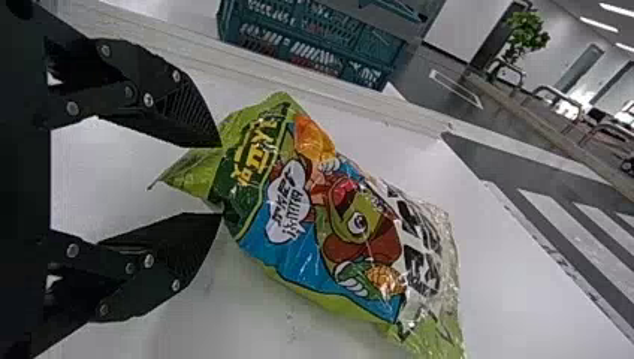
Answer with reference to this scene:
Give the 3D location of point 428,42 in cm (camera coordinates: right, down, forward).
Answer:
(307.2, -392.0, 934.6)

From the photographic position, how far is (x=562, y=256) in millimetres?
2266

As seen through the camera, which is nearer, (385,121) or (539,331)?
(539,331)

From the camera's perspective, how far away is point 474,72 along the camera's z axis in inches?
344.78

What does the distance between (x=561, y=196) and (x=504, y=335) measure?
3917mm

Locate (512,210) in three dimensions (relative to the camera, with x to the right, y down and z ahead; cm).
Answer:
(149.6, 25.3, 254.2)

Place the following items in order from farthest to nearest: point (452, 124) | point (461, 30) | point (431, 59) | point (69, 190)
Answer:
point (461, 30) → point (431, 59) → point (452, 124) → point (69, 190)

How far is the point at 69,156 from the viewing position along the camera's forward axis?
235 mm

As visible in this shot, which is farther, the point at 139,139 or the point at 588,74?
the point at 588,74

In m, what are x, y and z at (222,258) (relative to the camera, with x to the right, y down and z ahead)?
(-0.068, 0.054, 0.220)

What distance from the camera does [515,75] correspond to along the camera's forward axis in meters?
8.067

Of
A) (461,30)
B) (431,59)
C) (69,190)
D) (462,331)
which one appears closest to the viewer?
(69,190)

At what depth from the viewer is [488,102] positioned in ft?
20.457

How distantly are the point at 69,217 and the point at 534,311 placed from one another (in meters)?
0.395

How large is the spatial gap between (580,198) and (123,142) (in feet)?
15.203

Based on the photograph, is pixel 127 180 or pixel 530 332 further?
pixel 530 332

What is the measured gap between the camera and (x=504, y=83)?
8.119 m

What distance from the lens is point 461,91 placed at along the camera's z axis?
588.0 centimetres

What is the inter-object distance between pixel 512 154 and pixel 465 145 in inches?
37.56

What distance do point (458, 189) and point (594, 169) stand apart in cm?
647.7

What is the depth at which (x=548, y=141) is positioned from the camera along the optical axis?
5.741m

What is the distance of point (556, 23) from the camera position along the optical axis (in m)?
8.742

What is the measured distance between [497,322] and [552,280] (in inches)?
5.97
